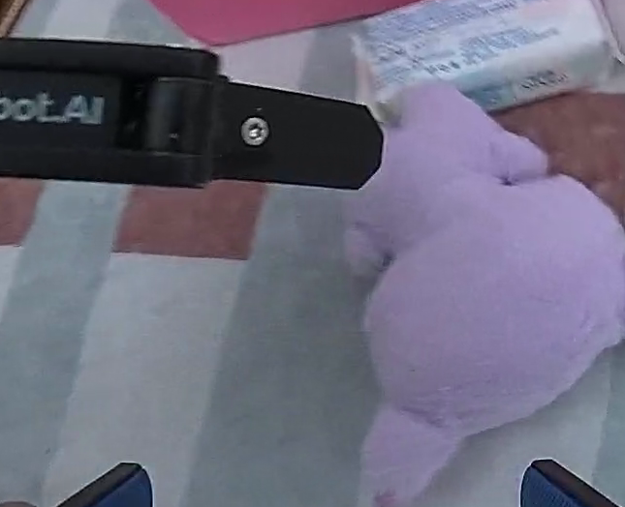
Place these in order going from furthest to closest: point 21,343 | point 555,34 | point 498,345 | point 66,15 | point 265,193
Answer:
point 66,15 → point 21,343 → point 265,193 → point 555,34 → point 498,345

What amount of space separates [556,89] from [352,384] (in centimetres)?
11.8

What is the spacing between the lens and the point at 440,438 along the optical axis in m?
0.187

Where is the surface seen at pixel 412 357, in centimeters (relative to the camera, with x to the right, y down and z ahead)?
(2.6, 2.7, 18.8)

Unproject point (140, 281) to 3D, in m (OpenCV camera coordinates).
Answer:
(-0.069, 0.011, 0.287)

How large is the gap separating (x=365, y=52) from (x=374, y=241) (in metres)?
0.075

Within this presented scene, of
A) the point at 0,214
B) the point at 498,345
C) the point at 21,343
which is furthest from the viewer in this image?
the point at 0,214

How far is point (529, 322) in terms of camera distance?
0.567ft

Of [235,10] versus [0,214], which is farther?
[0,214]

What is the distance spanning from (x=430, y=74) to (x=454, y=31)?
18 millimetres

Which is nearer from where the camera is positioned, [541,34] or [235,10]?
[541,34]

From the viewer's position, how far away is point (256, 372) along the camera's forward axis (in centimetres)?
24.6

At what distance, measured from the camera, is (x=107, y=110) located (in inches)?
4.34

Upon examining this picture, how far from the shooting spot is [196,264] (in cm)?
27.6

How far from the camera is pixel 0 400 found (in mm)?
304

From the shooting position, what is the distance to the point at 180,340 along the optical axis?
266mm

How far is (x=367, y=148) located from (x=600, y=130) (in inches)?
3.99

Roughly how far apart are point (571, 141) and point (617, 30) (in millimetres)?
49

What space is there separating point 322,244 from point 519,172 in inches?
3.09

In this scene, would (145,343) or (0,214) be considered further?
(0,214)

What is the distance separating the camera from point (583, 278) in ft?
0.559

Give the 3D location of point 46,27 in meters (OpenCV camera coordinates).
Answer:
(-0.163, -0.141, 0.408)

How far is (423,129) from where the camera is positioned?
21.0 cm
